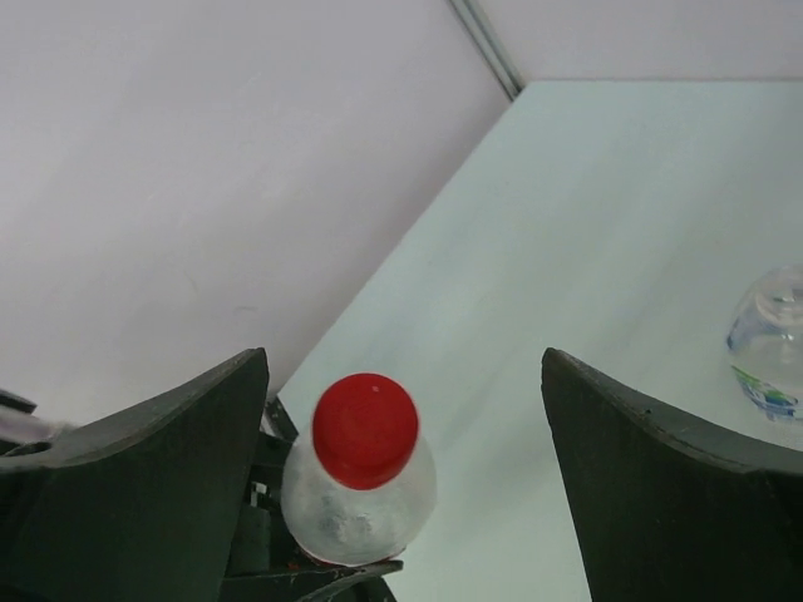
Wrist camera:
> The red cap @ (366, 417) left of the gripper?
Yes
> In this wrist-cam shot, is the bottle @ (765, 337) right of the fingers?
Yes
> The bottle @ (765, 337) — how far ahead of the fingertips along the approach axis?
73 mm forward.
